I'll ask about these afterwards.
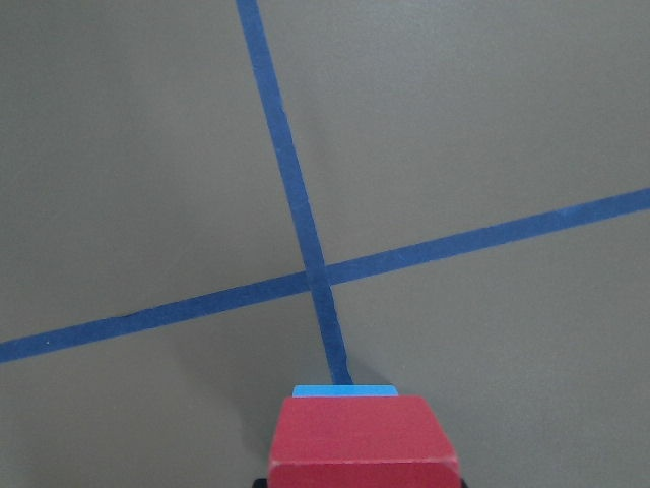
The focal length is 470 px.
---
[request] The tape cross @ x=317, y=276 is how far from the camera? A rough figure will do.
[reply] around 231mm
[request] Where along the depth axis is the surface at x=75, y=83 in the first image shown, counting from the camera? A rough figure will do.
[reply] around 231mm
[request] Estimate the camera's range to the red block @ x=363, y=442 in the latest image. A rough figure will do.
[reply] around 144mm
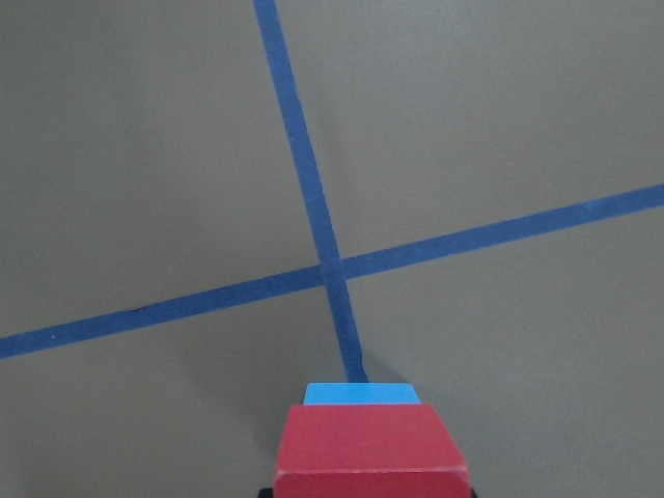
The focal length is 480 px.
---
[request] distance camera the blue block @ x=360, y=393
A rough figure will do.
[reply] around 211mm
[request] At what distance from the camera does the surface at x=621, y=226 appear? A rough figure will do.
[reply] around 226mm
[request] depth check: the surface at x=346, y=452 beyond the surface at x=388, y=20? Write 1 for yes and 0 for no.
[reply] 0
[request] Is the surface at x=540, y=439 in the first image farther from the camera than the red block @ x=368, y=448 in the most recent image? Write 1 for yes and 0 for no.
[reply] 1
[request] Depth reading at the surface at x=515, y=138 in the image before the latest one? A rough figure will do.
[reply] around 230mm
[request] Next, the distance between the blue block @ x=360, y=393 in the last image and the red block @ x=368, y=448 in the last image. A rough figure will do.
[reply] around 68mm
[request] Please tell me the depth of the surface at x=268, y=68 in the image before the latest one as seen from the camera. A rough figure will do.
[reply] around 230mm
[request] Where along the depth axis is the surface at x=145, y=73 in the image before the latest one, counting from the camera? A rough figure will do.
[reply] around 231mm
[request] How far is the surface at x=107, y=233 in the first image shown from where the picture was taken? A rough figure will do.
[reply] around 232mm
